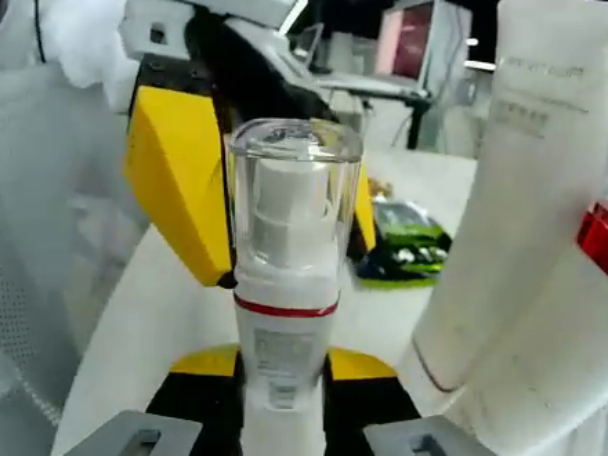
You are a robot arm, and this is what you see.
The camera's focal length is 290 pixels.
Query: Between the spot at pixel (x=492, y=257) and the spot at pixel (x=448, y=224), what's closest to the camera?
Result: The spot at pixel (x=492, y=257)
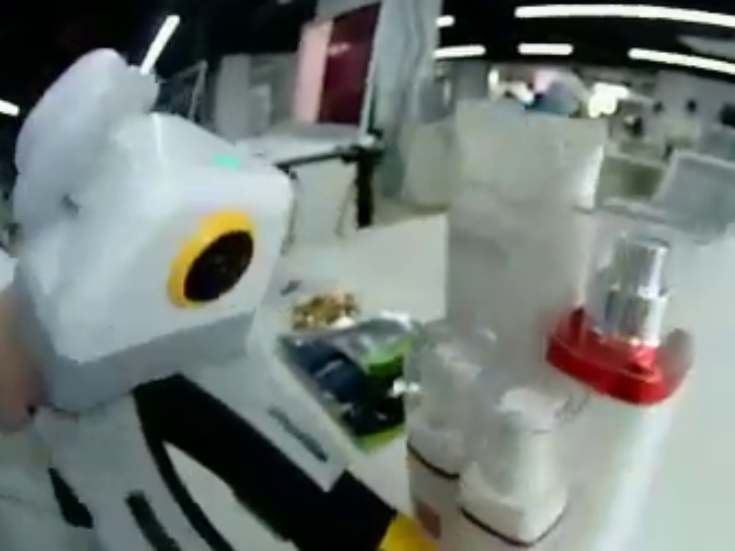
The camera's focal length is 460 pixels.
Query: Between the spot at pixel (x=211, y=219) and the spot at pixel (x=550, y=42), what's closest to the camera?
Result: The spot at pixel (x=211, y=219)
